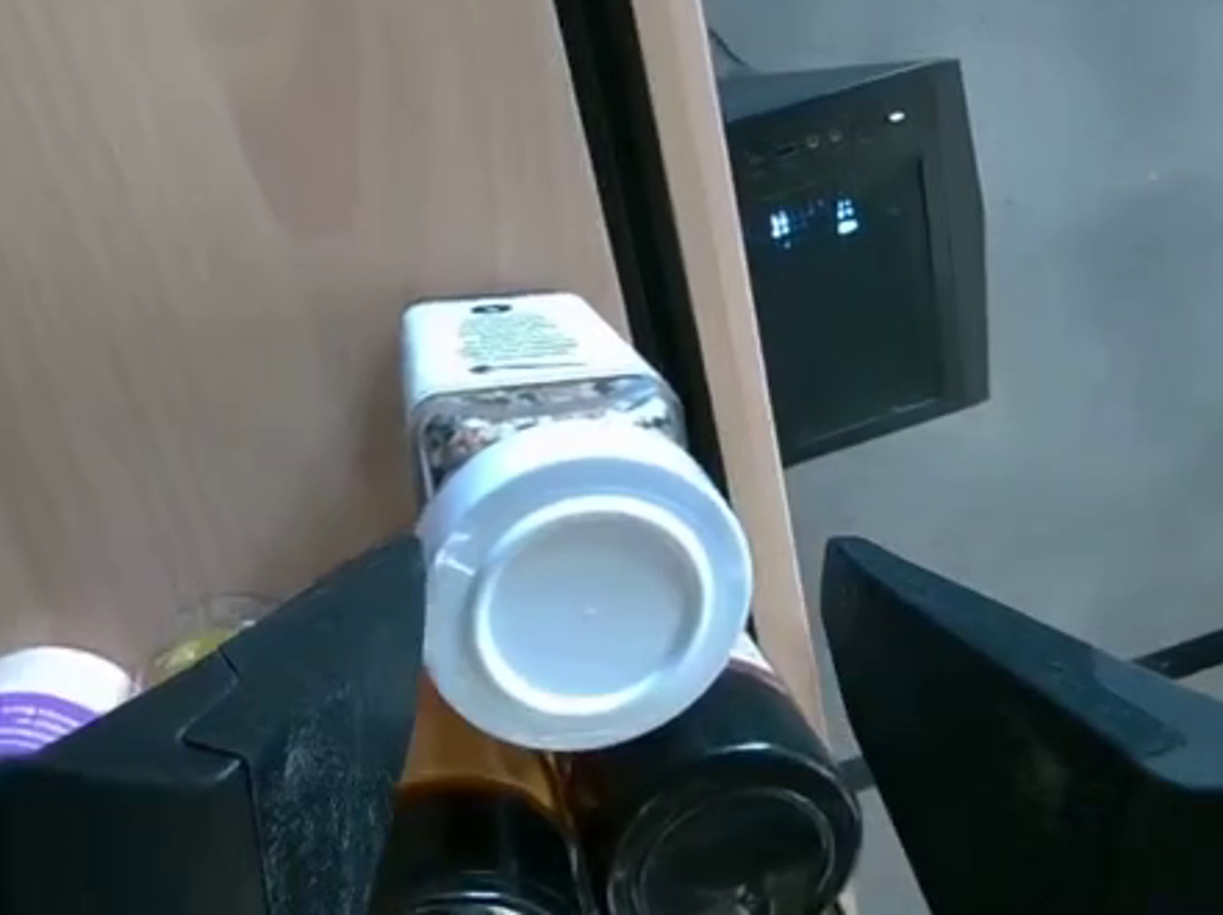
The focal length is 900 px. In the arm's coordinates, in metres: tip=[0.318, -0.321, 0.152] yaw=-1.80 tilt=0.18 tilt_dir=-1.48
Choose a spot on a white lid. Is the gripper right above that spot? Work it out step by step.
White lid: at (592, 580)
Going straight down, the gripper lands at: (626, 563)
Gap right in the image ≈ -0.004 m
Gap up in the image ≈ -0.002 m
Image right, in the arm's axes = (cos(yaw), sin(yaw)) = (cos(-1.80), sin(-1.80)) = (-0.227, -0.974)
Image up, in the arm's axes = (-sin(yaw), cos(yaw)) = (0.974, -0.227)
Move = gap right × image right + gap up × image up = -0.004 × (-0.227, -0.974) + (-0.002) × (0.974, -0.227) = (-0.001, 0.004) m
Target = tip + move = (0.318, -0.321) + (-0.001, 0.004) = (0.317, -0.317) m
Distance to move = √((-0.001)² + 0.004²) = 0.004 m
Lined up (within 0.02 m)? 0.004 < 0.02, so yes
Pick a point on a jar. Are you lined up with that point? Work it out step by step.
Jar: at (714, 808)
Going straight down, the gripper lands at: (626, 563)
Gap right in the image ≈ 0.016 m
Gap up in the image ≈ -0.043 m
Image right, in the arm's axes = (cos(yaw), sin(yaw)) = (cos(-1.80), sin(-1.80)) = (-0.227, -0.974)
Image up, in the arm's axes = (-sin(yaw), cos(yaw)) = (0.974, -0.227)
Move = gap right × image right + gap up × image up = 0.016 × (-0.227, -0.974) + (-0.043) × (0.974, -0.227) = (-0.046, -0.006) m
Target = tip + move = (0.318, -0.321) + (-0.046, -0.006) = (0.272, -0.327) m
Distance to move = √((-0.046)² + (-0.006)²) = 0.046 m
Lined up (within 0.02 m)? 0.046 ≥ 0.02, so no
